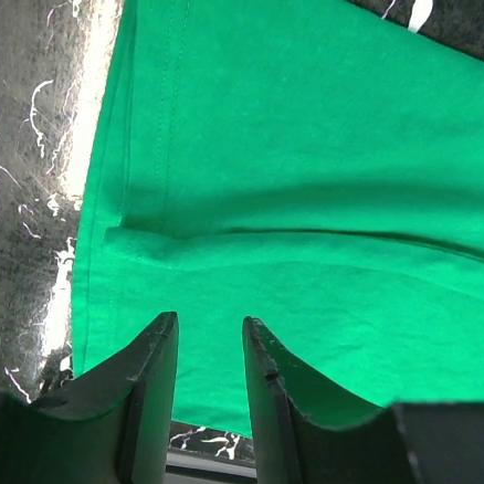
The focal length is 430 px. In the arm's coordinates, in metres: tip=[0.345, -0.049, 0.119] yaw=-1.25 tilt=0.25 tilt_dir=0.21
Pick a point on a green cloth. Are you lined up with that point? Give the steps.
Green cloth: at (314, 170)
Going straight down, the gripper lands at: (207, 197)
Error right in the image ≈ 0.055 m
Error up in the image ≈ 0.016 m
Image right, in the arm's axes = (cos(yaw), sin(yaw)) = (cos(-1.25), sin(-1.25)) = (0.315, -0.949)
Image up, in the arm's axes = (-sin(yaw), cos(yaw)) = (0.949, 0.315)
Move = error right · image right + error up · image up = 0.055 · (0.315, -0.949) + 0.016 · (0.949, 0.315) = (0.033, -0.047) m
Target = tip + move = (0.345, -0.049) + (0.033, -0.047) = (0.378, -0.096) m
Length of the move = √(0.033² + (-0.047)²) = 0.057 m
Lined up (within 0.02 m)? 0.057 ≥ 0.02, so no
